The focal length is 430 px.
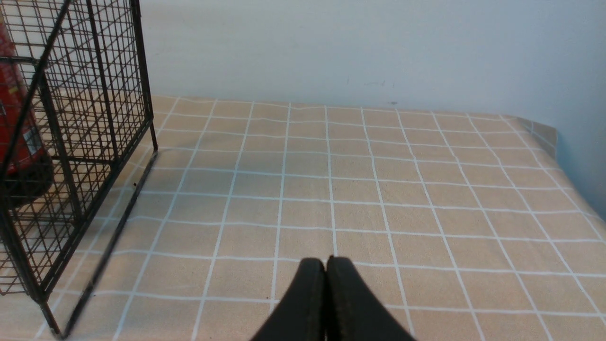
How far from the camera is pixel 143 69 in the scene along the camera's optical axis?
0.414 m

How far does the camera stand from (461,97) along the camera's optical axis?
0.598 metres

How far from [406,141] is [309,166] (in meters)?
0.135

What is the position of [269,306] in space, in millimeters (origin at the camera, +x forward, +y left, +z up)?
(312, 31, -93)

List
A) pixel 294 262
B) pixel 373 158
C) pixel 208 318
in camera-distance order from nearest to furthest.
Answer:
pixel 208 318, pixel 294 262, pixel 373 158

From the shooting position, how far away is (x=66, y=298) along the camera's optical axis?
305mm

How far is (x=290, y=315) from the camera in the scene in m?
0.084

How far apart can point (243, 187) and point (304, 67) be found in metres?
0.224

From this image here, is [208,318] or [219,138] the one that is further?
[219,138]

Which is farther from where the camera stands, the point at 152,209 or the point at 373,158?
the point at 373,158

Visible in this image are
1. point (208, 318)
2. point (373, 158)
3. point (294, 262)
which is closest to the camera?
point (208, 318)

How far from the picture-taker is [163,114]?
0.533 m

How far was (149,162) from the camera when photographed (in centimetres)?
44.5

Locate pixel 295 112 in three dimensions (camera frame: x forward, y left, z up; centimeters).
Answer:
(57.0, 2.3, 8.8)

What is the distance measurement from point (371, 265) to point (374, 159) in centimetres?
16.6

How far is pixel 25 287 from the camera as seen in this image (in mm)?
261

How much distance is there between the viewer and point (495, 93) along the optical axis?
593 mm

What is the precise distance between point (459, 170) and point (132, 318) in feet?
1.158

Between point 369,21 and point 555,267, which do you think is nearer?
point 555,267

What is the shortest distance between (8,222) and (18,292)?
112mm

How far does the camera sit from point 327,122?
550 millimetres

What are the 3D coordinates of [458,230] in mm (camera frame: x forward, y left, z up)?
(392, -133, -48)

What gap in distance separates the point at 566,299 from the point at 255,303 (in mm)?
237
